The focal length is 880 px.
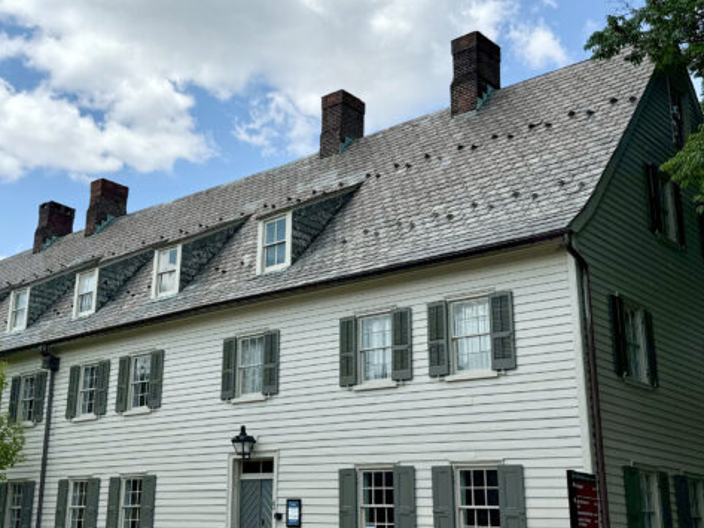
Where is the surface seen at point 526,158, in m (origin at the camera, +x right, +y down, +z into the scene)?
(3.27, -1.99, 17.04)

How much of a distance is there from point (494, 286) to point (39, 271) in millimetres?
18925

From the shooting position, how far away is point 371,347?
635 inches

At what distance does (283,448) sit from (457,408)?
3873 mm

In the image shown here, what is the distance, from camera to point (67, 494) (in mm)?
20358

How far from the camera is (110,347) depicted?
20.9m

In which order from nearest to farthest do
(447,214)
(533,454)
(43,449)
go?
(533,454) → (447,214) → (43,449)

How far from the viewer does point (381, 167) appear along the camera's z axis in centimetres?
2068

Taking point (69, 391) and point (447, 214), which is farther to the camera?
point (69, 391)

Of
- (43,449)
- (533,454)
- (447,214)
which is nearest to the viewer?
(533,454)

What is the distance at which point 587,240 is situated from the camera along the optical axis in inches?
570

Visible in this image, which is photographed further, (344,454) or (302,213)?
(302,213)

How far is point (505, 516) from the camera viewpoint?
13473 mm

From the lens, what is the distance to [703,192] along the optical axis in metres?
15.0

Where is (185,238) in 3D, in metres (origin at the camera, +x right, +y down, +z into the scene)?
(-4.06, -0.62, 21.24)

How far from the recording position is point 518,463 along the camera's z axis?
1366cm

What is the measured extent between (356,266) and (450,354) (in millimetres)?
2757

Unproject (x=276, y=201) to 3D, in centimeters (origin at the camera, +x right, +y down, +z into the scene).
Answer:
(-193, -158, 2234)

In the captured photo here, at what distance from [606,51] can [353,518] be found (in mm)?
9341

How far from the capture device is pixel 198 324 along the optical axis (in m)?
19.2

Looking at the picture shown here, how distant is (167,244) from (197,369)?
3.91 m

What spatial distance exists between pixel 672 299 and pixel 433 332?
16.4 feet
